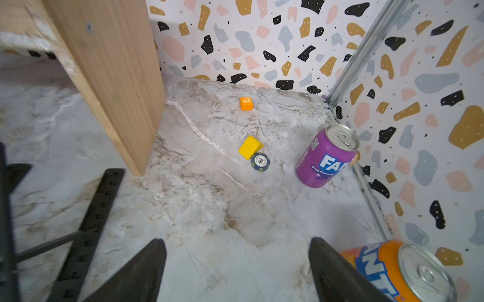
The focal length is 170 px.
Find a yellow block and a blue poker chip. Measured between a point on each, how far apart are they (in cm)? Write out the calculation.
Yellow block: at (251, 147), depth ~ 35.4 cm
Blue poker chip: at (259, 159), depth ~ 35.4 cm
Gap across the image ~ 3.0 cm
Depth gap = 35.4 - 35.4 = 0.0 cm
Total distance = sqrt(gap across the image**2 + depth gap**2) = sqrt(3.0**2 + 0.0**2) = 3.0 cm
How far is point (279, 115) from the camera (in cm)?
45.4
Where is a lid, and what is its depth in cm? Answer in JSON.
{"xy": [340, 134], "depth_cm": 26.9}
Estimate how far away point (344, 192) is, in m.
0.35
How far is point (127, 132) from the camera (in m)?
0.24
